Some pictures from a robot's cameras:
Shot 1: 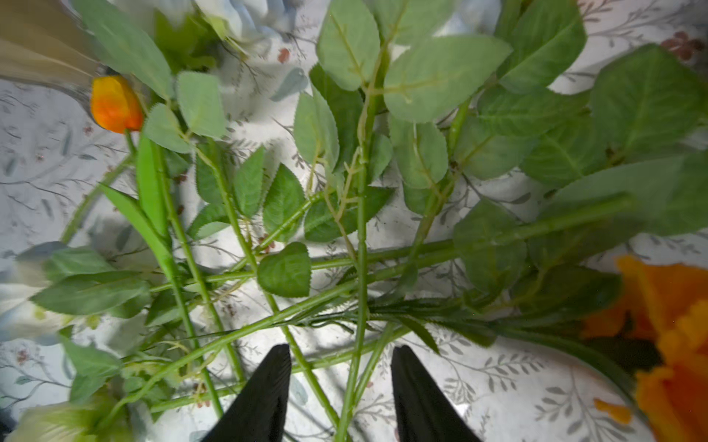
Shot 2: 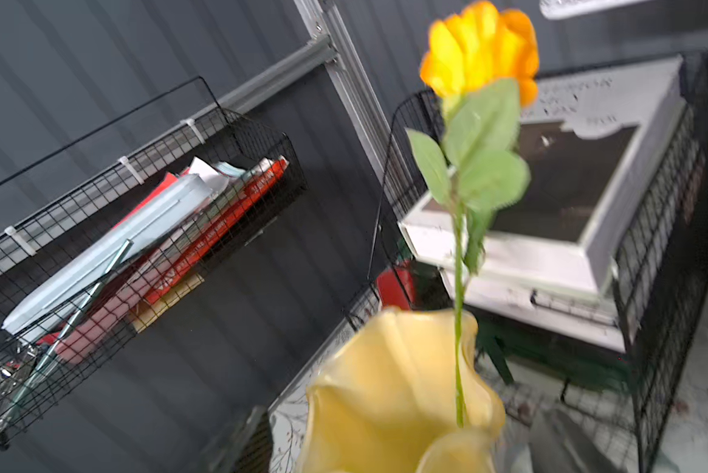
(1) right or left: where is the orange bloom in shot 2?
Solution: right
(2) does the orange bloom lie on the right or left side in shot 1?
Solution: left
